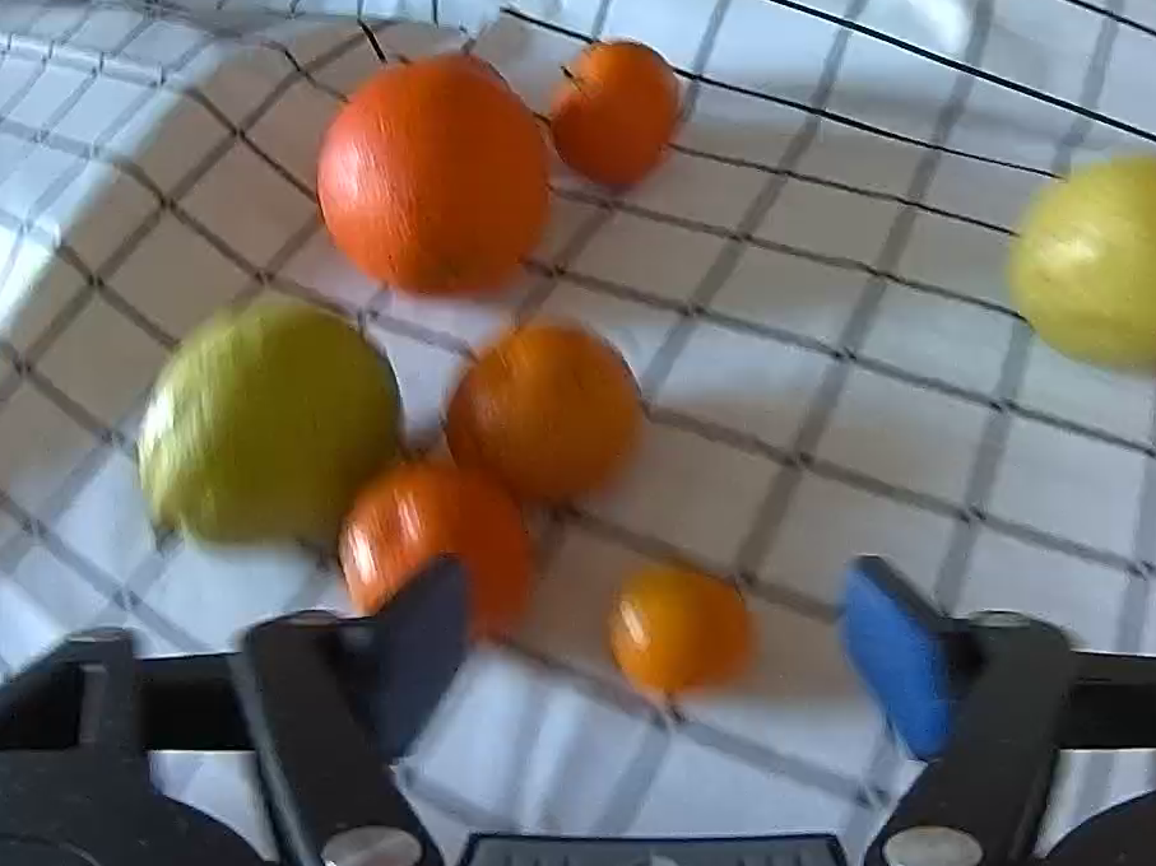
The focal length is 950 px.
Q1. Measure the width of the tiny round orange kumquat-like fruit at pixel x=682, y=628 from the image. I need it in mm. Tell me briefly.
A1. Close to 32 millimetres.

Q2. The tiny round orange kumquat-like fruit at pixel x=682, y=628 — depth in mm? Tell me briefly.
A2. The camera is 189 millimetres from the tiny round orange kumquat-like fruit at pixel x=682, y=628.

